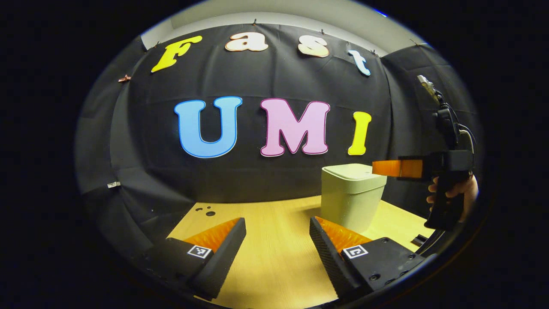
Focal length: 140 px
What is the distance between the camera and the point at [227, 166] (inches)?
24.9in.
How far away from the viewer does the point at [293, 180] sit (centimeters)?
72.3cm.
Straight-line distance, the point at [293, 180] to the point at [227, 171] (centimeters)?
34.6cm.
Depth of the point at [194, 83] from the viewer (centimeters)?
48.9cm.
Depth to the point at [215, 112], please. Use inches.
21.7in.
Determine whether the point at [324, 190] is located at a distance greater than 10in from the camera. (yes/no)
Yes.
